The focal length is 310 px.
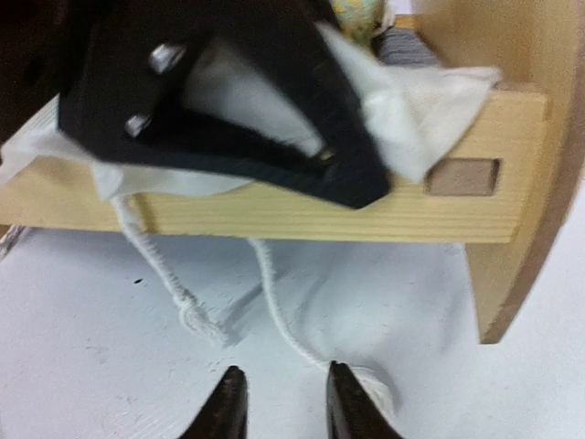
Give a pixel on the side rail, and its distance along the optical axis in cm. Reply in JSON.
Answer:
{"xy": [275, 215], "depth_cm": 10.5}

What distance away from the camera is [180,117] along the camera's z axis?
76 millimetres

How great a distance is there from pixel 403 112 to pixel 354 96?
0.012 m

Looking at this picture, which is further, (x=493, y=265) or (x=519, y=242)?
(x=493, y=265)

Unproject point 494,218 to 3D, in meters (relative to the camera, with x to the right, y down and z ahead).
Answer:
(0.065, -0.001, 0.083)

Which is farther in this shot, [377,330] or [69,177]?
[377,330]

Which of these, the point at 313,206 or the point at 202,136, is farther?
the point at 313,206

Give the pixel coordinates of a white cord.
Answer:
(279, 312)

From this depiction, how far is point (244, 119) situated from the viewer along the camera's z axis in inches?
3.06

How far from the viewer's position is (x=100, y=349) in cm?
21.1

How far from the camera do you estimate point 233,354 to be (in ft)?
0.685

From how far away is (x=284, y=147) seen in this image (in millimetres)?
80

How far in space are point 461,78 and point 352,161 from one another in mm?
35

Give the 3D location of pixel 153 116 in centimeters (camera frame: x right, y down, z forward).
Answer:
(-3.3, -2.6, 7.1)

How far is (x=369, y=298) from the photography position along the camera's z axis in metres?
0.232

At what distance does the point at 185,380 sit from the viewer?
19.6cm

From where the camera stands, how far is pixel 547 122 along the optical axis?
0.199ft

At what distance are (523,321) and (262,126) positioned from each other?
255mm

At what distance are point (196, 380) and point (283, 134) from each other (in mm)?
188
